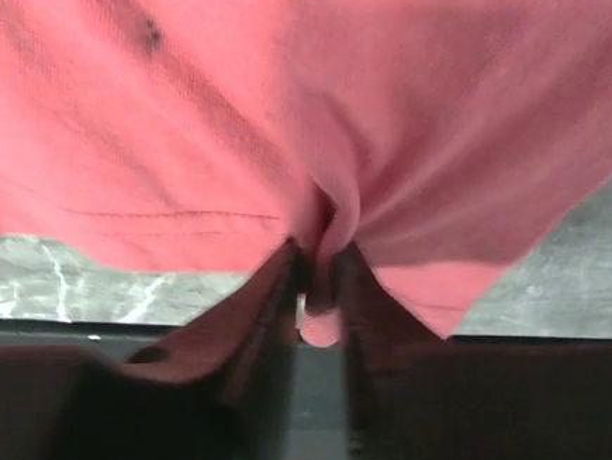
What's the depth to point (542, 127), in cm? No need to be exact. 11
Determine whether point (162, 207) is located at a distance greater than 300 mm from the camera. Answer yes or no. no
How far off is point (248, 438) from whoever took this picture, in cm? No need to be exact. 8
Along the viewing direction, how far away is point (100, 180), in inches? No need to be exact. 5
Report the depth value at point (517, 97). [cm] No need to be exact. 10
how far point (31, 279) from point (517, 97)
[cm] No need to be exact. 15
